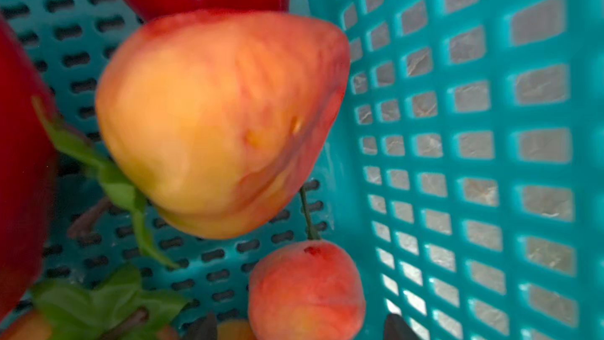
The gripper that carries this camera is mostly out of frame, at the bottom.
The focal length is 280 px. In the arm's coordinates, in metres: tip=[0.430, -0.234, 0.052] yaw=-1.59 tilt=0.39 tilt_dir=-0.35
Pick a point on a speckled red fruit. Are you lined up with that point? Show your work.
Speckled red fruit: pixel (306, 292)
Spot straight below the gripper: (291, 336)
Offset right in the image ≈ 0.004 m
Offset up in the image ≈ 0.017 m
Image right, in the arm's axes = (cos(yaw), sin(yaw)) = (cos(-1.59), sin(-1.59)) = (-0.019, -1.000)
Image up, in the arm's axes = (-sin(yaw), cos(yaw)) = (1.000, -0.019)
Move = offset right · image right + offset up · image up = 0.004 · (-0.019, -1.000) + 0.017 · (1.000, -0.019) = (0.017, -0.004) m
New position = tip + move = (0.430, -0.234) + (0.017, -0.004) = (0.447, -0.238) m
Distance to move = √(0.017² + (-0.004)²) = 0.017 m
Lined up (within 0.02 m)? 0.017 < 0.02, so yes
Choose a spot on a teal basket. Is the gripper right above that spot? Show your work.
Teal basket: pixel (500, 185)
Spot straight below the gripper: (291, 336)
Offset right in the image ≈ 0.043 m
Offset up in the image ≈ 0.051 m
Image right, in the arm's axes = (cos(yaw), sin(yaw)) = (cos(-1.59), sin(-1.59)) = (-0.019, -1.000)
Image up, in the arm's axes = (-sin(yaw), cos(yaw)) = (1.000, -0.019)
Move = offset right · image right + offset up · image up = 0.043 · (-0.019, -1.000) + 0.051 · (1.000, -0.019) = (0.050, -0.044) m
New position = tip + move = (0.430, -0.234) + (0.050, -0.044) = (0.480, -0.278) m
Distance to move = √(0.050² + (-0.044)²) = 0.067 m
Lined up (within 0.02 m)? 0.067 ≥ 0.02, so no
